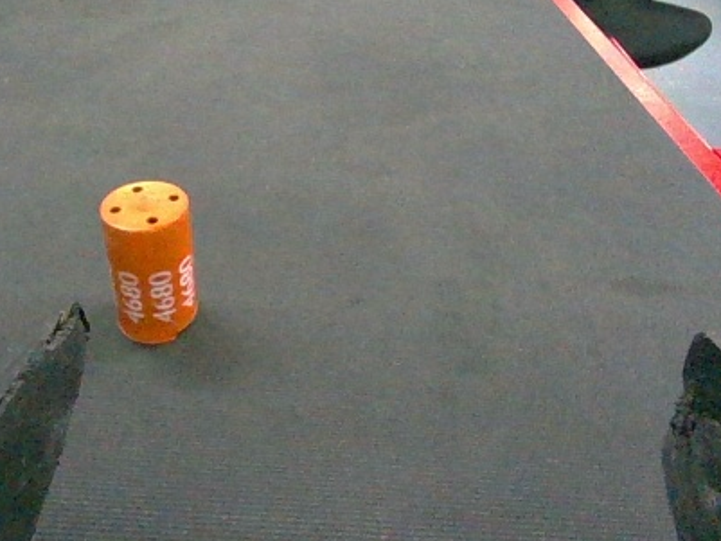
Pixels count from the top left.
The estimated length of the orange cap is 4 inches.
